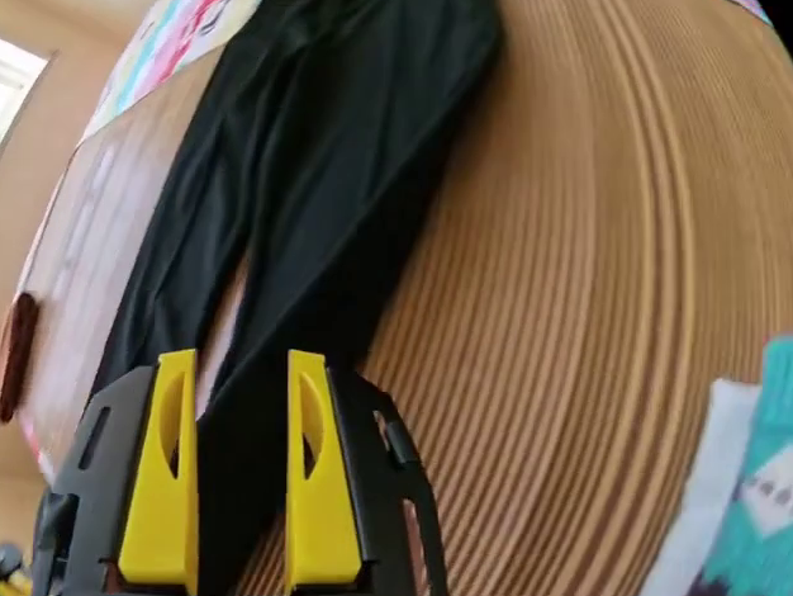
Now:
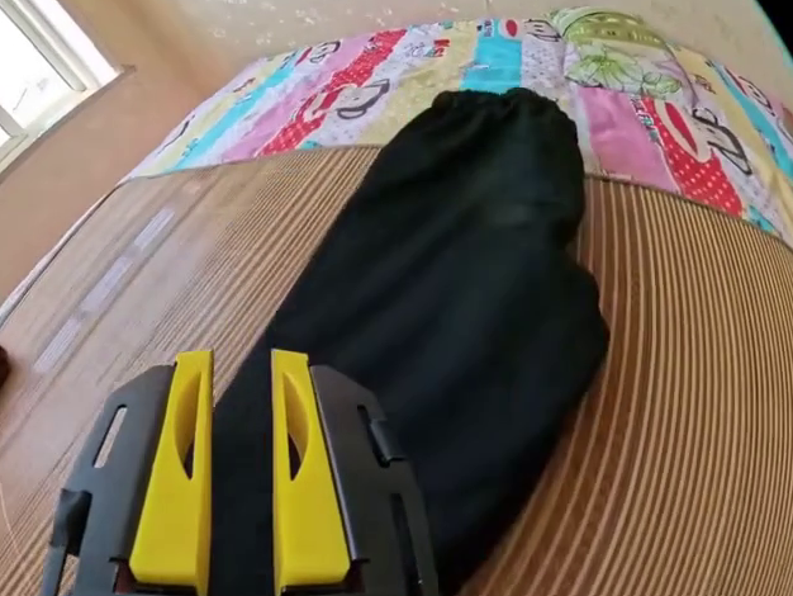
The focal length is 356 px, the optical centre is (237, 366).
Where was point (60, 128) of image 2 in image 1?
[17, 125]
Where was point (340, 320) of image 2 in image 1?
[191, 161]
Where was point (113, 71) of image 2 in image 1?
[42, 61]
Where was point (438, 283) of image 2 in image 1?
[232, 117]
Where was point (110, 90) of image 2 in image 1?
[45, 77]
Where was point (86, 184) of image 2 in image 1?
[55, 160]
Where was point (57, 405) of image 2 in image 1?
[74, 296]
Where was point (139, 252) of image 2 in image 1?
[96, 192]
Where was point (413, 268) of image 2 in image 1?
[222, 115]
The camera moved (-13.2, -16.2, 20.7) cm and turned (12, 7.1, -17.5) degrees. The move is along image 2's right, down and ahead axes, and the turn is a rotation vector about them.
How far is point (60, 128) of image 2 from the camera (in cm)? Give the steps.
Match in image 1: (17, 125)
Lens distortion: too large to triangulate
Estimated depth ≈ 110.3 cm
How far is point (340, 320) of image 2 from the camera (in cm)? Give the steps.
Match in image 1: (191, 161)
Lens distortion: too large to triangulate
Estimated depth ≈ 28.2 cm
